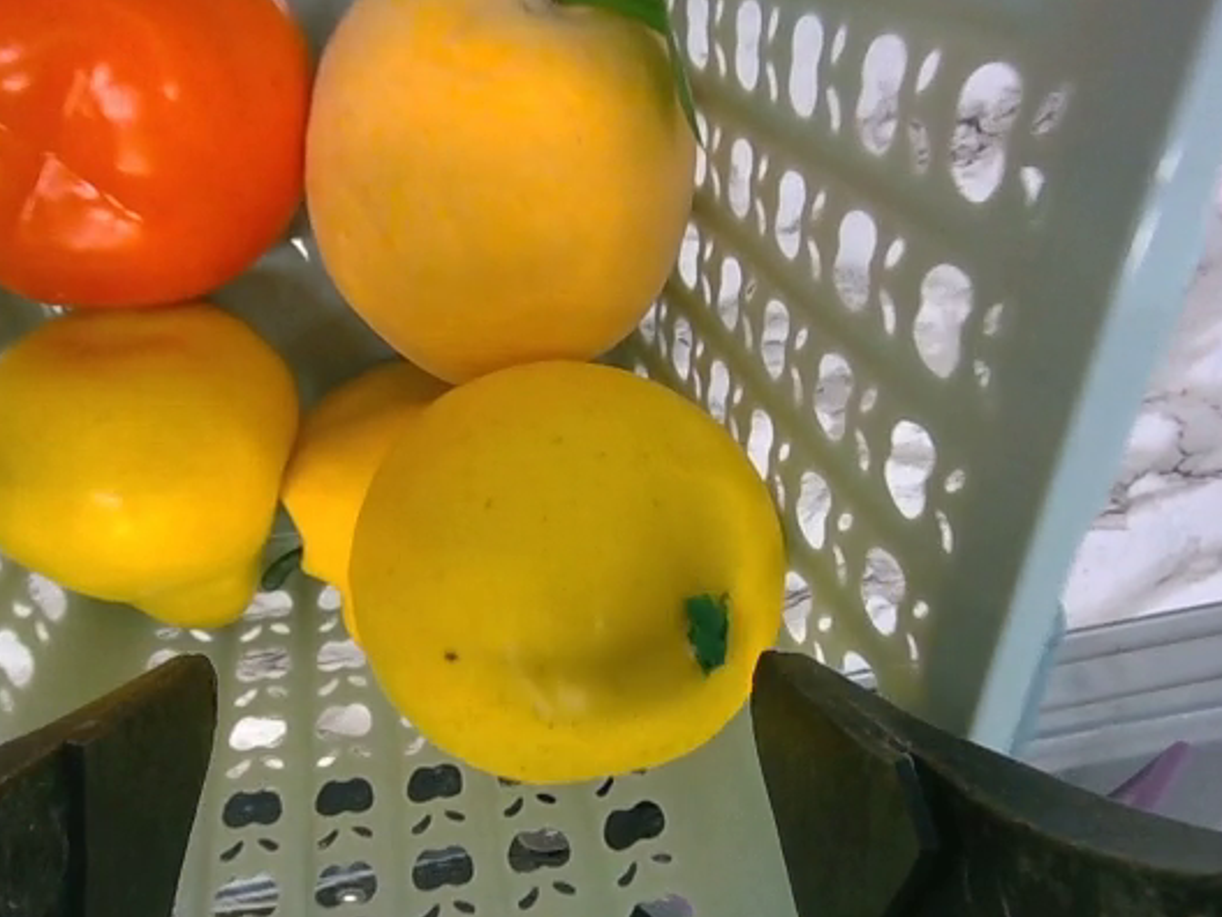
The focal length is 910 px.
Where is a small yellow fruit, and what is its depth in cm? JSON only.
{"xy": [128, 450], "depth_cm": 18.1}
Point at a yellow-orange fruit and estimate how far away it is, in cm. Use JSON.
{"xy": [498, 172], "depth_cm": 15.4}
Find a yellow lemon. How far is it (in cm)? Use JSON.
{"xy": [568, 566], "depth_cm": 14.4}
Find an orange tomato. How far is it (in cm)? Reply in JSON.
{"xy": [70, 137], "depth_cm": 15.9}
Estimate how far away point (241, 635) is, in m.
0.24
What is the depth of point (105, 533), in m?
0.18
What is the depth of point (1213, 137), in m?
0.08
